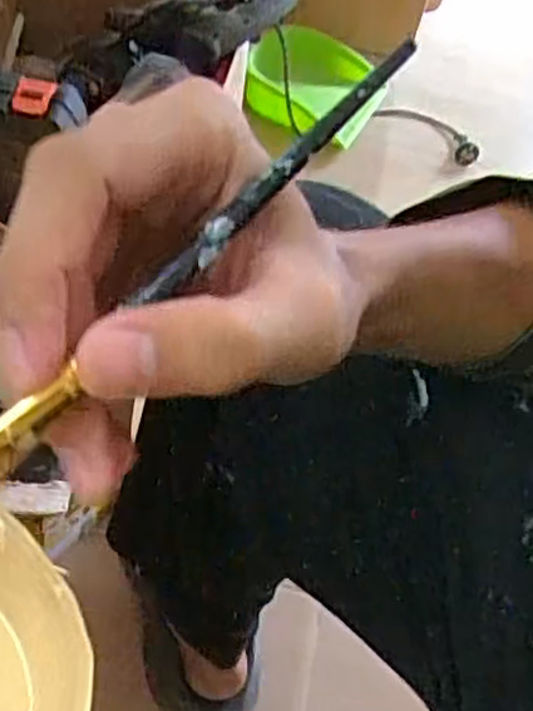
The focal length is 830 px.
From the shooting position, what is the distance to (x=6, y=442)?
15.1 cm

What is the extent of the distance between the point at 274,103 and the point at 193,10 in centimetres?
30.3

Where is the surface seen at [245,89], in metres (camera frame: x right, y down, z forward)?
(-0.037, -0.395, 1.272)

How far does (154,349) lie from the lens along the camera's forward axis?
0.519 ft

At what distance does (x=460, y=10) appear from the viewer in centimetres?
150.1

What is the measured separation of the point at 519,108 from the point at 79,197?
69.56 inches

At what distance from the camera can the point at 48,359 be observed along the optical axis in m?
0.154

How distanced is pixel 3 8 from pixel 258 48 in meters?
0.378

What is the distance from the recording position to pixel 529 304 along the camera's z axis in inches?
13.63

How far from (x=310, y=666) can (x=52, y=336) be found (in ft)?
2.175

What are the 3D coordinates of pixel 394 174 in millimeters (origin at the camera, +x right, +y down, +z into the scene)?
(187, -272, 1323)

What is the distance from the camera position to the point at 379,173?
131.2cm

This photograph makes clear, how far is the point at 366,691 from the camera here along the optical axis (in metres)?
0.748

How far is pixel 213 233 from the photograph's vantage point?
181 millimetres

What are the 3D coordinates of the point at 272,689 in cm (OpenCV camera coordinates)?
(0.5, 29.9, 73.2)

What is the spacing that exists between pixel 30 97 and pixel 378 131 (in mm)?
621

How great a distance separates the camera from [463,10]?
151.1cm
